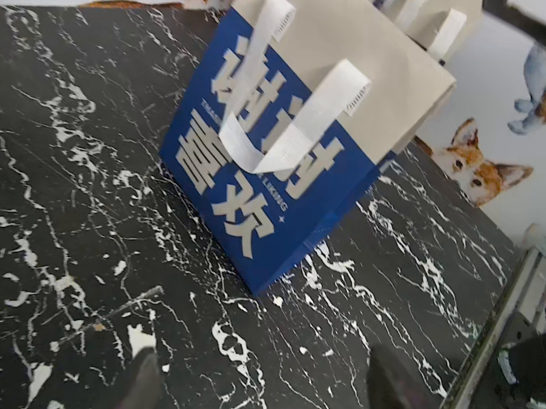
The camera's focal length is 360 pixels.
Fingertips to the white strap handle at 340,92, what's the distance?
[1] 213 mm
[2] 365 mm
[1] 213 mm

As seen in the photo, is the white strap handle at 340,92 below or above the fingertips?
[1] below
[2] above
[2] above

